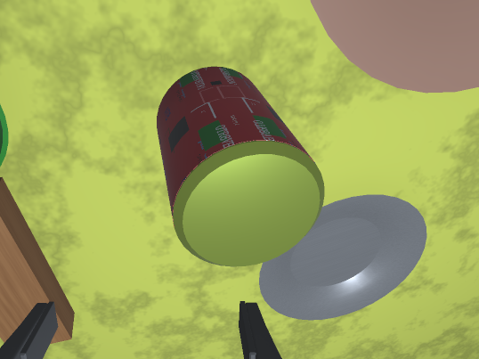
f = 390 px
what's the side-to-side gap from the fingers to the can seen at (234,170)
right: 3.6 cm
I want to know the distance between the gripper fingertips and the plate seen at (345,258).
27.1 cm
In the wrist cam view, is the can seen at (234,170) up or down from where the gripper points, and by how much?
up: 5.1 cm
In order to align with the spot at pixel (11,83), should the arm translate left or right?
left
Would the can seen at (234,170) remain out ahead of the end effector after it moves 7.6 cm forward?
no
How far off is the spot at pixel (432,174) from the hand's fingertips?
28.9 cm
How far in front of the end effector tip, along its axis, is the spot at pixel (11,83)?
11.8 cm
